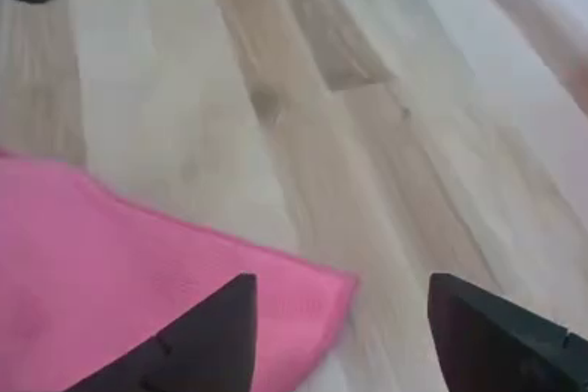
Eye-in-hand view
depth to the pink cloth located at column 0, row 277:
197 millimetres
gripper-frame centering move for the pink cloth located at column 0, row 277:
Left 131 millimetres, then down 40 millimetres
